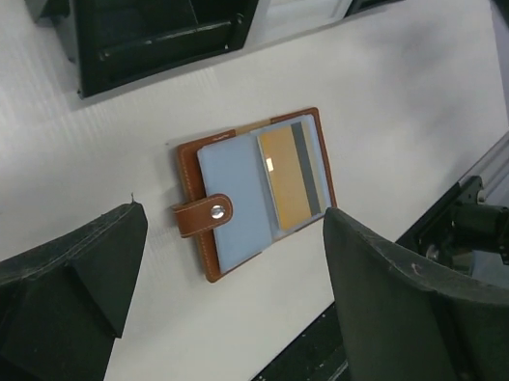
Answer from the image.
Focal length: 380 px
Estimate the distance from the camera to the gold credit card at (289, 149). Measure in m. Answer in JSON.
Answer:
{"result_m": 0.326}
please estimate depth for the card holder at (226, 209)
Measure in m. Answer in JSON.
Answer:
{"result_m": 0.258}
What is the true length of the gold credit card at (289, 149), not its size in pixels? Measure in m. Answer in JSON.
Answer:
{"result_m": 0.087}
